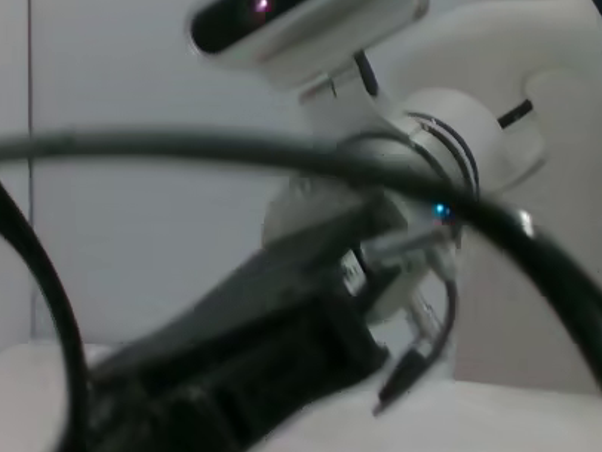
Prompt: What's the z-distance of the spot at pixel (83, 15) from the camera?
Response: 812 mm

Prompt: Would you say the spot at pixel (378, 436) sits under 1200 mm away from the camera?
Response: Yes

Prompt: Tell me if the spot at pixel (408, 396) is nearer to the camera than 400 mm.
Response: No

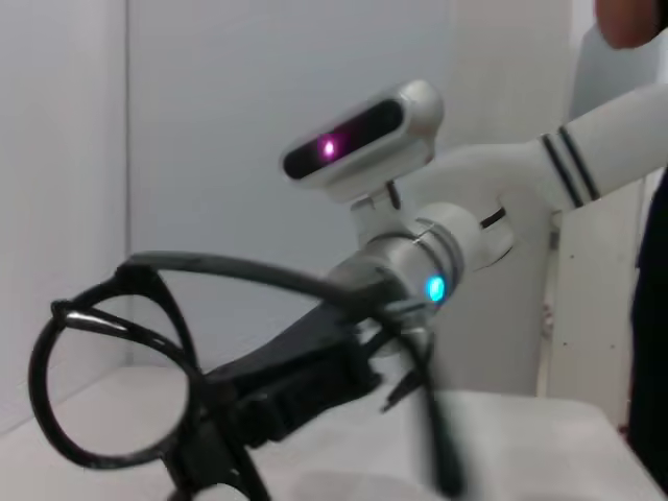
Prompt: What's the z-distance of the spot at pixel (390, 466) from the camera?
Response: 571 mm

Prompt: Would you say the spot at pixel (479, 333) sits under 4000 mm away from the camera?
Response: Yes

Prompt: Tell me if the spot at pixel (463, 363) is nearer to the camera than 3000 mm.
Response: Yes

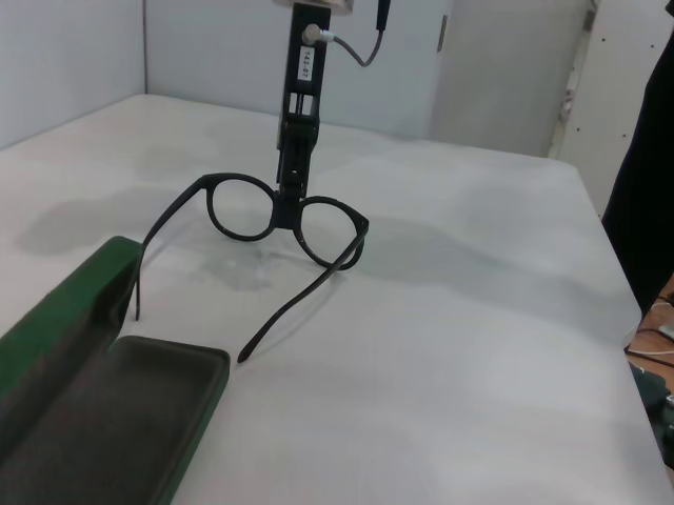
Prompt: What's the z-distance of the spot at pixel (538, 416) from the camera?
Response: 363 mm

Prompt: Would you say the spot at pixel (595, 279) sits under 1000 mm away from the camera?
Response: Yes

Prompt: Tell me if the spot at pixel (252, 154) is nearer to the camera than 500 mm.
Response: No

